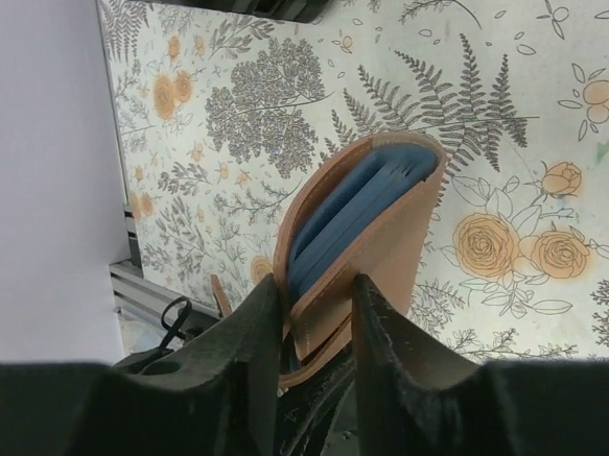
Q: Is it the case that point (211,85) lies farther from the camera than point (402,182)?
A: yes
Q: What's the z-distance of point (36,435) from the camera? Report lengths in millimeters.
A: 31 millimetres
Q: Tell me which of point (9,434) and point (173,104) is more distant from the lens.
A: point (173,104)
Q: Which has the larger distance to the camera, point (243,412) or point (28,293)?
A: point (28,293)
